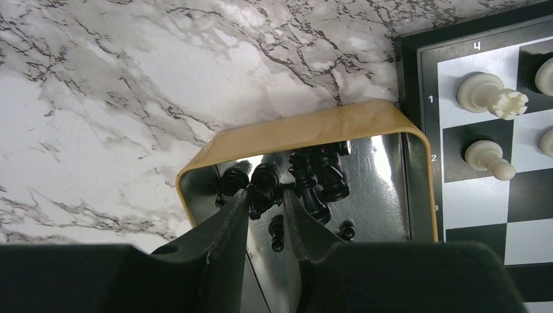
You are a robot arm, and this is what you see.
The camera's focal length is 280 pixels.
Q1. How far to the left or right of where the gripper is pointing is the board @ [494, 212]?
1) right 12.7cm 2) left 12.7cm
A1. 1

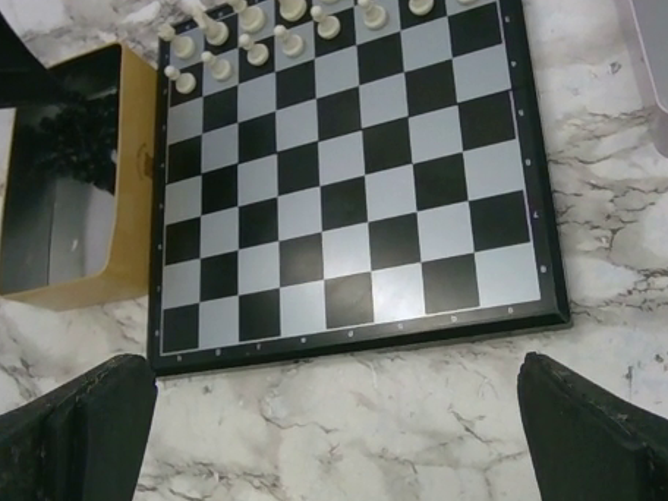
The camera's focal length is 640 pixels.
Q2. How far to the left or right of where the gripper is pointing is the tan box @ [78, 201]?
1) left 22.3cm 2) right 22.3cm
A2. 1

